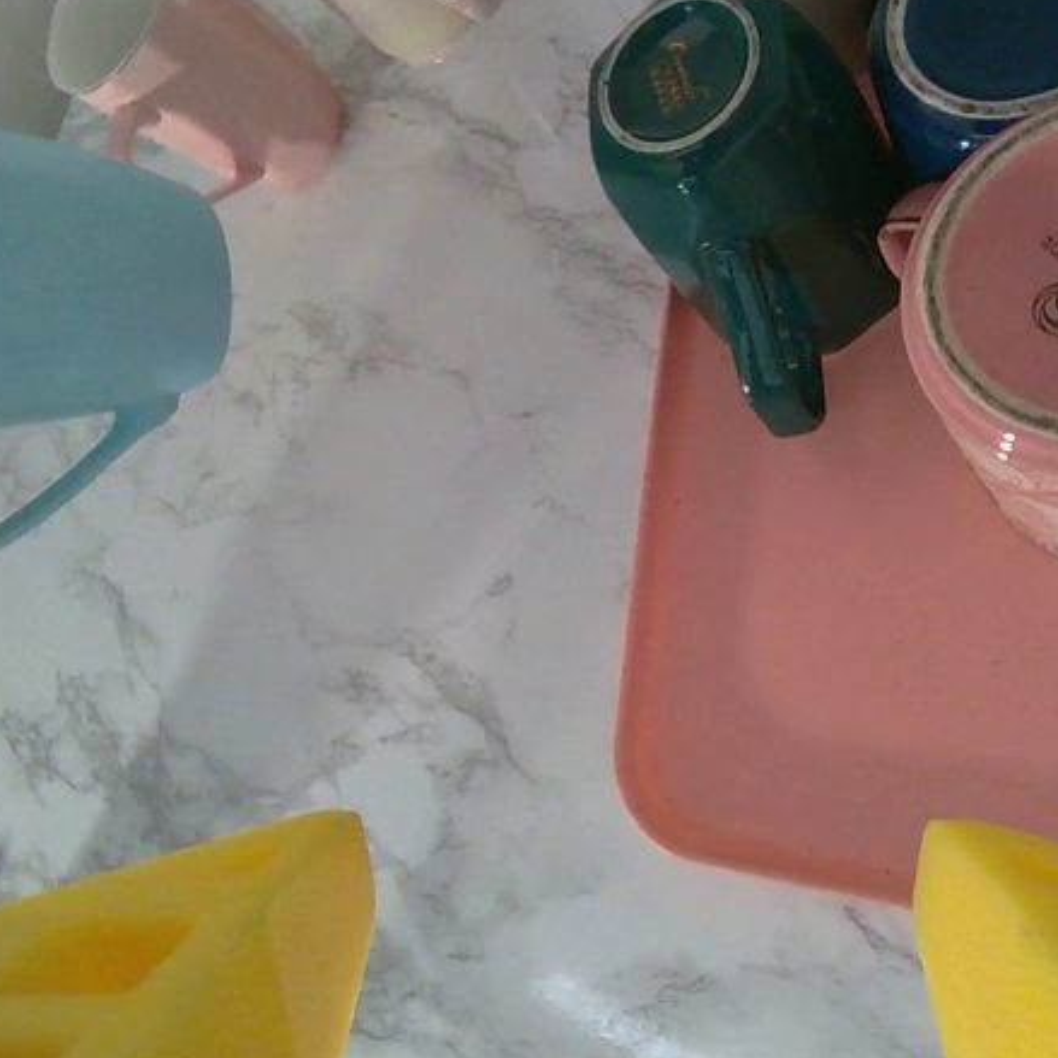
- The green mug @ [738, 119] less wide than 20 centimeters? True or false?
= True.
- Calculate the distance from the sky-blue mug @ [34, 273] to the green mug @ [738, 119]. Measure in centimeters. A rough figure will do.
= 18
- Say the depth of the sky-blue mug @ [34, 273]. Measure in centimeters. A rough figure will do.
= 23
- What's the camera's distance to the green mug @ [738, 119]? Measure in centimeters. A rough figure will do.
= 24
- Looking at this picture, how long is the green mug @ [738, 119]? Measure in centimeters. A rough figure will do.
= 13
